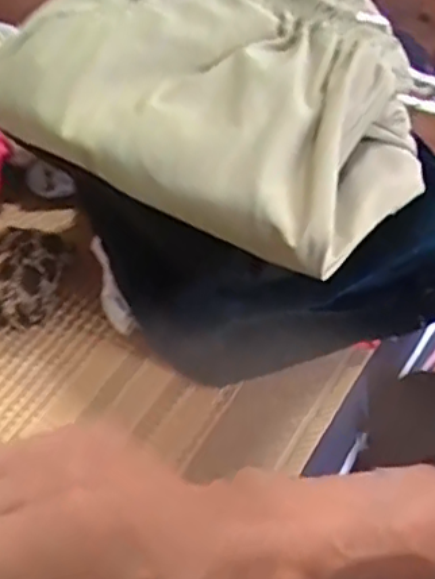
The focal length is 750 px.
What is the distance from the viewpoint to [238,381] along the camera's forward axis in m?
0.479

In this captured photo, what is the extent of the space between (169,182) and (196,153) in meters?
0.020

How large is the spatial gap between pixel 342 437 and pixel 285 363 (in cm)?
5.9

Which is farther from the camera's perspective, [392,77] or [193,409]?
[193,409]

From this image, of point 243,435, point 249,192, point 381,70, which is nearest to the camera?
point 249,192

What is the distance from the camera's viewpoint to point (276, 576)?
0.242 m

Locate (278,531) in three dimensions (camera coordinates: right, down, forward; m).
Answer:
(0.021, 0.083, 0.254)

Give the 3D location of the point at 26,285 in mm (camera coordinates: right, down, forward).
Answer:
(-123, -3, 482)

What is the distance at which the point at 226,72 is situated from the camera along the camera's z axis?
0.408 metres

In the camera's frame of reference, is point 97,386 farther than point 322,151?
Yes

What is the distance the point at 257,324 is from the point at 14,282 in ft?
0.520

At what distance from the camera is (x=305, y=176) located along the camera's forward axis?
36.4 centimetres

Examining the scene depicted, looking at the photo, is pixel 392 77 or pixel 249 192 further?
pixel 392 77

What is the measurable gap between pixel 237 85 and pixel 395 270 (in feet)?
0.499

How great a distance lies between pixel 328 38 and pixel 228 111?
0.254 ft

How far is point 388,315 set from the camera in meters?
0.476

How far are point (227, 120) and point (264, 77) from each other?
0.031 m

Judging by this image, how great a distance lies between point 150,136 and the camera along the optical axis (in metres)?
0.397

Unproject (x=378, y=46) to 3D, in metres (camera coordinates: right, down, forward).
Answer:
(0.084, -0.126, 0.410)

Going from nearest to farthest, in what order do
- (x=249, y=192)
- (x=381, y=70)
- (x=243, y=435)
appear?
(x=249, y=192) < (x=381, y=70) < (x=243, y=435)

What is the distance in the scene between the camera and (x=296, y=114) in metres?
0.383

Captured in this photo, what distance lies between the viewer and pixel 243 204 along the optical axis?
366 millimetres

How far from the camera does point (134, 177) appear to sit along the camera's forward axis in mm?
395
